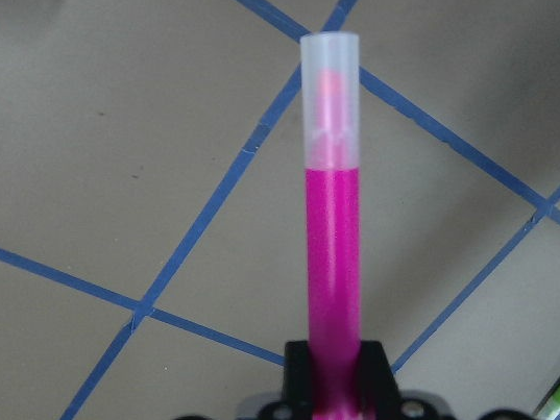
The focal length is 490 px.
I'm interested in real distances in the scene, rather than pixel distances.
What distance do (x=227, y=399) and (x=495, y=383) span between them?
0.905 feet

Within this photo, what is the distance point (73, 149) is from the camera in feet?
1.05

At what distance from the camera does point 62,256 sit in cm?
35.8

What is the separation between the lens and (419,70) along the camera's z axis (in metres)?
0.33

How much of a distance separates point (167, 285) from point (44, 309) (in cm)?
9.4

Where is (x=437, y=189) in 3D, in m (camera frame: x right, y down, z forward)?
(0.123, -0.016, 0.375)

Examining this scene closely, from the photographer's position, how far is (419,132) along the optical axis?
0.35 m

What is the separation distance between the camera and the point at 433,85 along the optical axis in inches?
13.09

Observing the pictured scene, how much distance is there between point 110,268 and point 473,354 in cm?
34.9

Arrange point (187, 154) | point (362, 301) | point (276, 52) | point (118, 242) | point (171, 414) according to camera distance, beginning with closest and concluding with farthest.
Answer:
point (276, 52)
point (187, 154)
point (118, 242)
point (362, 301)
point (171, 414)

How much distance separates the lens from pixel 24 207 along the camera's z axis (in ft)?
1.10

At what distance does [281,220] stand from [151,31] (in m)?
0.16

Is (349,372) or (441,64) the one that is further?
(441,64)

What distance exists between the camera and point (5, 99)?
300 millimetres

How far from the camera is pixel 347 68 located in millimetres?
135

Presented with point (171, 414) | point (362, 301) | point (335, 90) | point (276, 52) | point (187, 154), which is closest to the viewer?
point (335, 90)

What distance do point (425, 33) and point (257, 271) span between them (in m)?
0.21

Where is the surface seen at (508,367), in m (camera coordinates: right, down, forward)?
(0.233, 0.161, 0.491)

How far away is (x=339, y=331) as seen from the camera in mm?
141

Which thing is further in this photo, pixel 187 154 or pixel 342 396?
pixel 187 154

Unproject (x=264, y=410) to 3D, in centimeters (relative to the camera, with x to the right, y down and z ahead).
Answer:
(-0.4, 4.7, 11.6)
